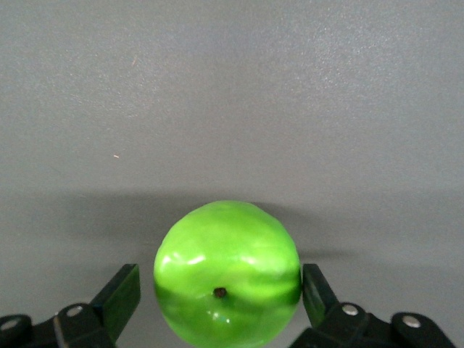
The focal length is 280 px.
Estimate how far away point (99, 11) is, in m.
0.179
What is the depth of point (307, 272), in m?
0.137
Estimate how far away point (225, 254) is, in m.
0.126
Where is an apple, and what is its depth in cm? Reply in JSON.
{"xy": [226, 270], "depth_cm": 12.5}
